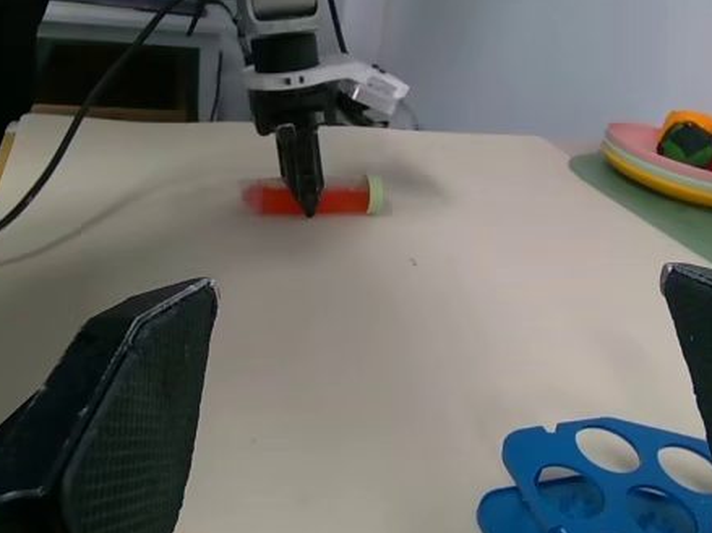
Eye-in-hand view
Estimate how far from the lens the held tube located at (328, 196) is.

Looks like 52.6 cm.

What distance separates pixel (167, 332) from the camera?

That's 8.2 cm.

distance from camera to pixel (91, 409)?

About 6.4 cm.

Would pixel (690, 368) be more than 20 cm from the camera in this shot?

no

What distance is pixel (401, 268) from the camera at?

The depth is 47.2 cm.

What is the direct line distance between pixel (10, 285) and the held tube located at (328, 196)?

Around 23.8 cm, point to point.

